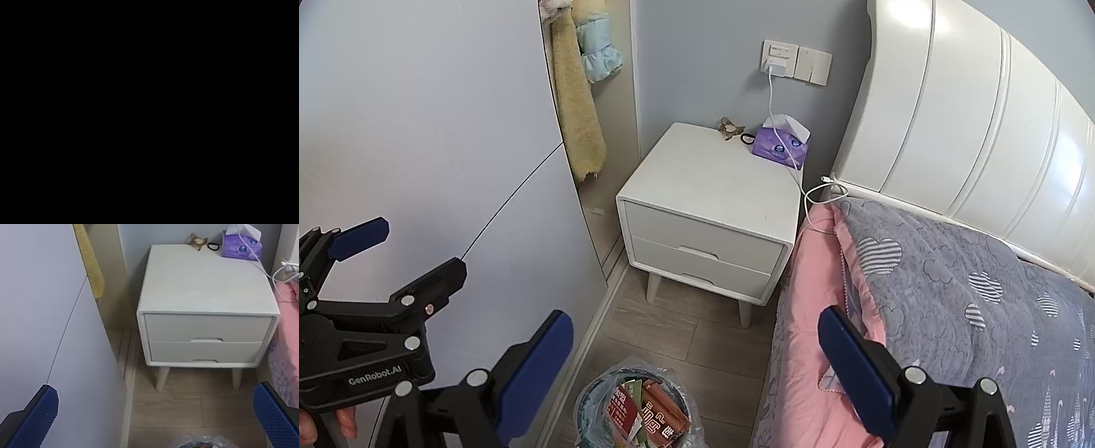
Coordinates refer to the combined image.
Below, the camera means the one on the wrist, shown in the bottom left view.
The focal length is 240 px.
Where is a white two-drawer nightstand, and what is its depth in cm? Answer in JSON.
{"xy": [207, 307], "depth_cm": 61.3}
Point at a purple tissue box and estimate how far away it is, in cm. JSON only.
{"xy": [241, 245], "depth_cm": 71.9}
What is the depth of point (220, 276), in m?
0.700
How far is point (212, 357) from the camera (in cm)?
76.7
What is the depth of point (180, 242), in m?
0.846
